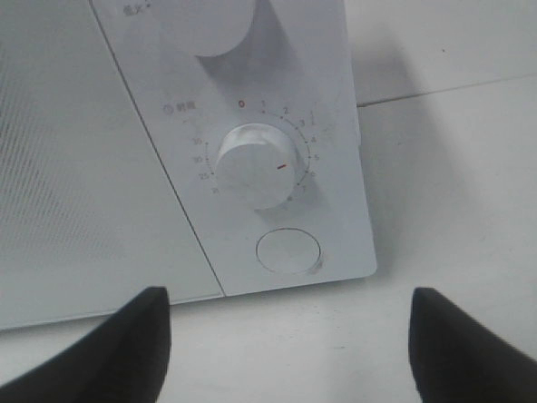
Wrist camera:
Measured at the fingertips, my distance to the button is 5.2 inches.
